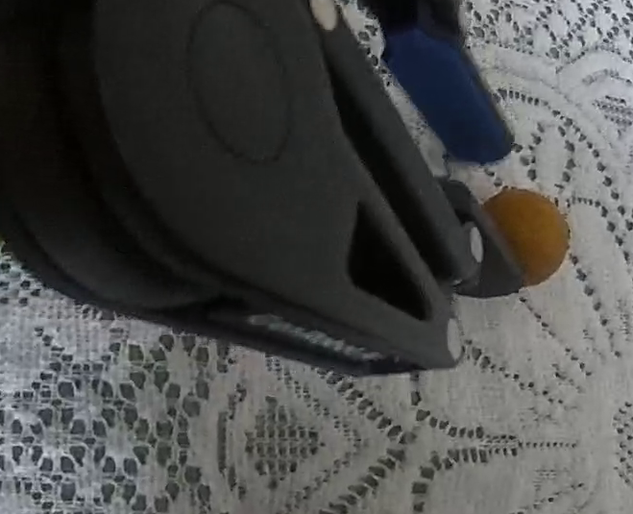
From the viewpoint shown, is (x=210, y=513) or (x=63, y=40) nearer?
(x=63, y=40)

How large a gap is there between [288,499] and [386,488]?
0.081 ft

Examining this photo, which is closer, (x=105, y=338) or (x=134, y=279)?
(x=134, y=279)

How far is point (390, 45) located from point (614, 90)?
11.2cm

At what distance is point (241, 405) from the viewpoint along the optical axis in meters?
0.166

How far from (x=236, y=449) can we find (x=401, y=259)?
8.4cm

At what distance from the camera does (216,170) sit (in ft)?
0.208

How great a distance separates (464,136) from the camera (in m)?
0.181

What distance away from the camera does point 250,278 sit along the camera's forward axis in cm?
6.6

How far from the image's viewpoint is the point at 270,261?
6.9 centimetres

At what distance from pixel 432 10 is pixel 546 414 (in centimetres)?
11.0

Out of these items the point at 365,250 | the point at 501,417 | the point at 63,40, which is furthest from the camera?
the point at 501,417

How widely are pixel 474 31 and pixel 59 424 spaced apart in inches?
6.48

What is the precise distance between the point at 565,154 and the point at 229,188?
0.562 feet

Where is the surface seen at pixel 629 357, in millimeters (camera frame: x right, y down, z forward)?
(93, 28, 199)

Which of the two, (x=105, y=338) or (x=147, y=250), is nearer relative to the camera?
(x=147, y=250)

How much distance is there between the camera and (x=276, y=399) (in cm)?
16.8

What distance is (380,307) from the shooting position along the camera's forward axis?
90 millimetres

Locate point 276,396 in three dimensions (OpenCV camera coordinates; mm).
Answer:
(-10, 33, 169)

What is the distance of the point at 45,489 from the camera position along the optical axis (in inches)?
5.87

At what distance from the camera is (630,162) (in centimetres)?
21.9

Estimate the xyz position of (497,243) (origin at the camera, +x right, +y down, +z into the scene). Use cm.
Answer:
(3.9, -0.4, 15.4)

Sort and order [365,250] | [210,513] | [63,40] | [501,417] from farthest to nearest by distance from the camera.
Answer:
[501,417]
[210,513]
[365,250]
[63,40]
